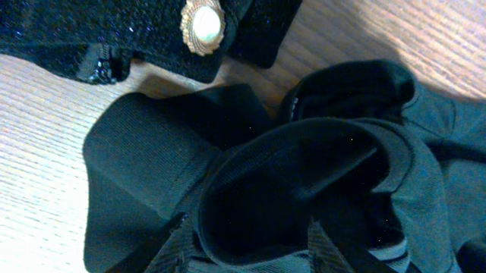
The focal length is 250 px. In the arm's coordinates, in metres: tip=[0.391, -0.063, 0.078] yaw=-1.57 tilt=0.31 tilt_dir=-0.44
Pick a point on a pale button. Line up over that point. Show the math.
Pale button: at (206, 23)
Going straight down, the gripper lands at: (227, 162)
Gap right in the image ≈ -0.012 m
Gap up in the image ≈ 0.077 m
Image right, in the arm's axes = (cos(yaw), sin(yaw)) = (cos(-1.57), sin(-1.57)) = (0.001, -1.000)
Image up, in the arm's axes = (-sin(yaw), cos(yaw)) = (1.000, 0.001)
Move = gap right · image right + gap up · image up = -0.012 · (0.001, -1.000) + 0.077 · (1.000, 0.001) = (0.077, 0.012) m
New position = tip + move = (0.391, -0.063) + (0.077, 0.012) = (0.468, -0.051) m
Distance to move = √(0.077² + 0.012²) = 0.078 m
Lined up before the move (within 0.02 m)? 0.078 ≥ 0.02, so no
